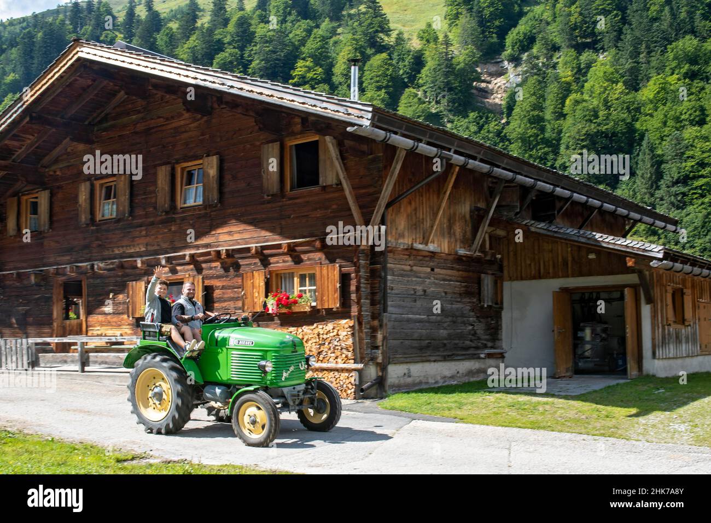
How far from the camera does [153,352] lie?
413 inches

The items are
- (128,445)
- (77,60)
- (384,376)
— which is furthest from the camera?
(77,60)

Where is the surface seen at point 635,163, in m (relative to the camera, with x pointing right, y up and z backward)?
(26.22, 9.16, -71.19)

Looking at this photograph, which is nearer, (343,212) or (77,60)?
(343,212)

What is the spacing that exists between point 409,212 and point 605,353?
29.6ft

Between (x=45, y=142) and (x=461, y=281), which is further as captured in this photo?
(x=45, y=142)

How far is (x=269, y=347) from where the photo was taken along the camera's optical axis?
31.5 ft

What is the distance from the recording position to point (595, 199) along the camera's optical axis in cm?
2097

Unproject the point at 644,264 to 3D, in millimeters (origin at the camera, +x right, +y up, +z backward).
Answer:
(5793, -66, -15250)

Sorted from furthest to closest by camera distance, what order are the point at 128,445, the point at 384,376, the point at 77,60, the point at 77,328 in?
the point at 77,328
the point at 77,60
the point at 384,376
the point at 128,445

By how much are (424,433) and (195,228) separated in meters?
8.77

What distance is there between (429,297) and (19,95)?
11.6 meters

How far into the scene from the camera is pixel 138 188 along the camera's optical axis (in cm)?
1873

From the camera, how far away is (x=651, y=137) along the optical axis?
232 feet

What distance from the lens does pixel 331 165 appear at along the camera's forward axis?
15.0 metres

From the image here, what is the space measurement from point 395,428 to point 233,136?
8.48 meters

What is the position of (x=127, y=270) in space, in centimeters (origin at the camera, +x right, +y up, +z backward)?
(-562, -22, -1872)

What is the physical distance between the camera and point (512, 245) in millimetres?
18797

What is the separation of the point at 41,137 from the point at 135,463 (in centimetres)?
1454

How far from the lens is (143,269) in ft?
60.1

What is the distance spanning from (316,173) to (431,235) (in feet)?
8.91

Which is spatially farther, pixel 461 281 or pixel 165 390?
pixel 461 281
